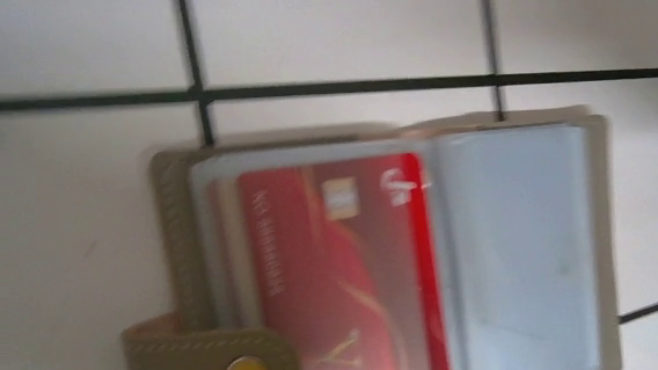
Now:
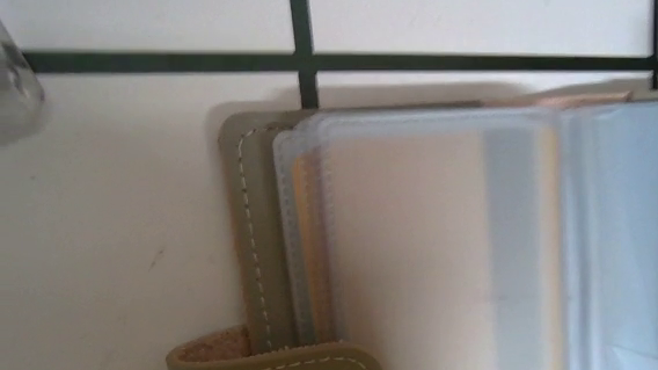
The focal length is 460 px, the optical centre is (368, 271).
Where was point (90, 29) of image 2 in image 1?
[28, 81]
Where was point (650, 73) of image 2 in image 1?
[492, 88]
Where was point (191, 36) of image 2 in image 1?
[108, 82]
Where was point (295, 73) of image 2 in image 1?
[195, 103]
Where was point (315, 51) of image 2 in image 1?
[208, 87]
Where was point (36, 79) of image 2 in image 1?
out of view
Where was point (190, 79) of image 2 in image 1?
[109, 113]
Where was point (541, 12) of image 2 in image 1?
[391, 46]
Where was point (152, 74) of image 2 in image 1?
[78, 111]
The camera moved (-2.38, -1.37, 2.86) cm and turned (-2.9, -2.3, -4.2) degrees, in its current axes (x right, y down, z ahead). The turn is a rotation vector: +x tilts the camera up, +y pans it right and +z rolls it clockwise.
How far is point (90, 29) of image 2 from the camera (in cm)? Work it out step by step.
Same point in image 1: (28, 81)
Lens distortion: small
With the camera's turn undone = (28, 81) rotated by (2.9, 2.3, 4.2) degrees = (64, 35)
Shift in x = 64 - 90 = -26 px
Pixels from centre = 64 - 368 = -304 px
Depth = (focal length × move right - pixels from centre × move ahead) / shift = (460 × (-2.38) - (-304) × 2.86) / (-26) = (-1094.8 - (-869.44)) / (-26) = -225.36 / (-26) = 8.7 cm
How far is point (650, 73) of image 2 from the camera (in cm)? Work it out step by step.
Same point in image 1: (492, 88)
Lens distortion: small
With the camera's turn undone = (492, 88) rotated by (2.9, 2.3, 4.2) degrees = (529, 69)
Shift in x = 529 - 650 = -121 px
Pixels from centre = 529 - 368 = 161 px
Depth = (focal length × move right - pixels from centre × move ahead) / shift = (460 × (-2.38) - 161 × 2.86) / (-121) = (-1094.8 - 460.46) / (-121) = -1555.26 / (-121) = 12.9 cm
